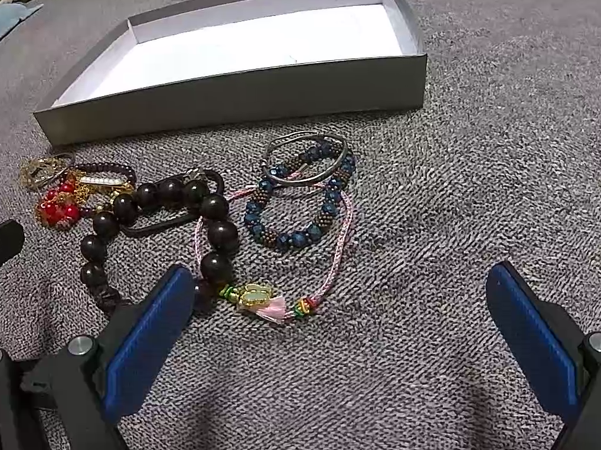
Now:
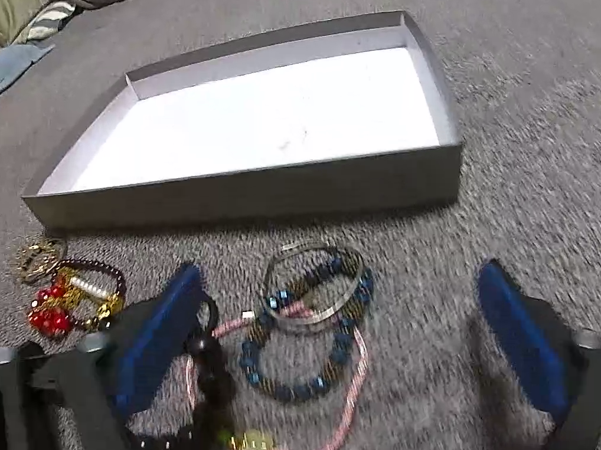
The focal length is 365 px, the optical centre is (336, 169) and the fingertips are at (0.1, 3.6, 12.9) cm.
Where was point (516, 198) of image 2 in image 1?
[471, 109]
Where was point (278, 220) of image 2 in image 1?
[275, 121]
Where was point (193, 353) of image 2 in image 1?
[204, 215]
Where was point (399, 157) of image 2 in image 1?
[373, 63]
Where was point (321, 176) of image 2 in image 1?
[311, 81]
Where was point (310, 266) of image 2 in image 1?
[302, 151]
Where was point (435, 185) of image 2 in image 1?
[404, 91]
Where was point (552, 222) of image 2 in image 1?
[500, 125]
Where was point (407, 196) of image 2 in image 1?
[382, 99]
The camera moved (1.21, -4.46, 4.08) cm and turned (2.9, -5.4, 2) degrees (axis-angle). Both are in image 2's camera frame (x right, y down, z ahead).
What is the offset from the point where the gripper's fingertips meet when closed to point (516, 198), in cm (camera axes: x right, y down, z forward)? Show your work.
Match in image 1: (471, 109)
Lens distortion: too large to triangulate
Depth ≈ 16.6 cm
Right of the camera ≈ 9.0 cm
Down from the camera ≈ 1.4 cm
Offset = (right, down, depth) - fingertips = (9.0, 1.4, 16.6) - (0.1, 3.6, 12.9) = (8.9, -2.2, 3.7) cm
Would the fingertips close on that exact spot? no
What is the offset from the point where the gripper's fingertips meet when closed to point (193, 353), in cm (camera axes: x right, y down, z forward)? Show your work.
Match in image 1: (204, 215)
Lens distortion: too large to triangulate
Depth ≈ 12.4 cm
Right of the camera ≈ -5.7 cm
Down from the camera ≈ 7.4 cm
Offset = (right, down, depth) - fingertips = (-5.7, 7.4, 12.4) - (0.1, 3.6, 12.9) = (-5.8, 3.8, -0.5) cm
Would the fingertips close on that exact spot? no
